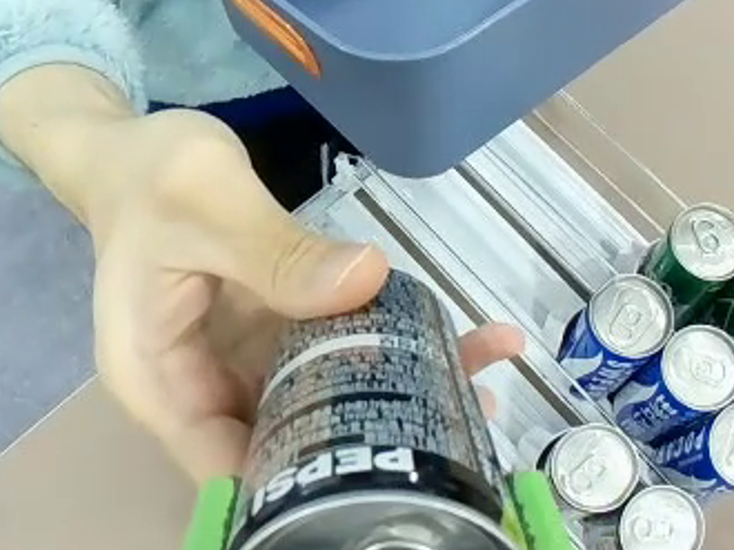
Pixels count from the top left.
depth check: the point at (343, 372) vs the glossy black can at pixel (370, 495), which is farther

The point at (343, 372).

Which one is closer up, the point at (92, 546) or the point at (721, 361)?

The point at (721, 361).

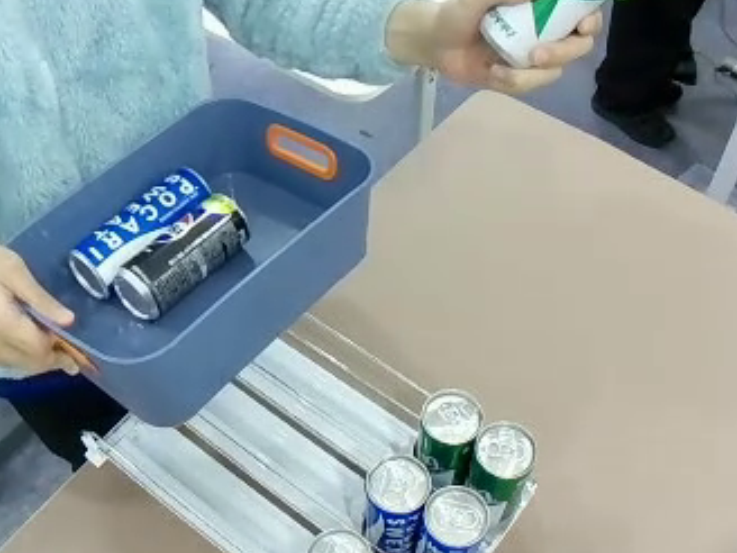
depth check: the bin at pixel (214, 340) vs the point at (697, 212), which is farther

The point at (697, 212).

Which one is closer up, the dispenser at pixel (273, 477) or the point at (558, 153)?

The dispenser at pixel (273, 477).

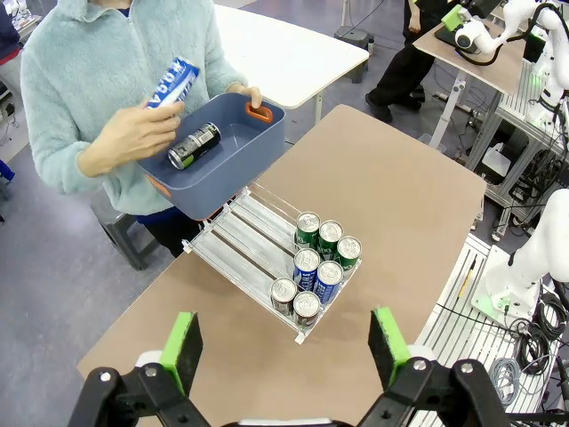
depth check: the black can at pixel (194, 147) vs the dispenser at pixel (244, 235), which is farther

The dispenser.

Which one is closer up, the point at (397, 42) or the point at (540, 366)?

The point at (540, 366).

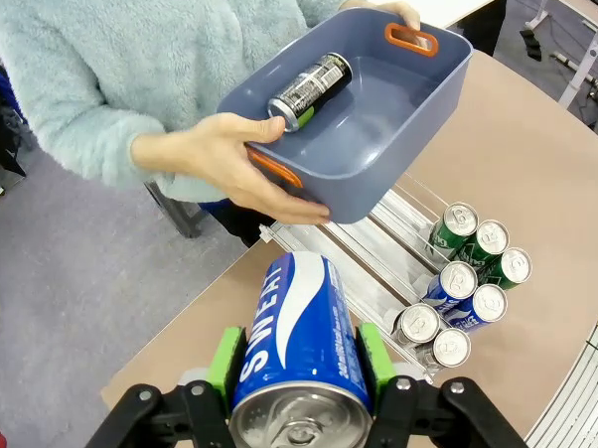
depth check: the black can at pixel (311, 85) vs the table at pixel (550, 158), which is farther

The table.

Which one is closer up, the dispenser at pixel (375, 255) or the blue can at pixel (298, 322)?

The blue can.

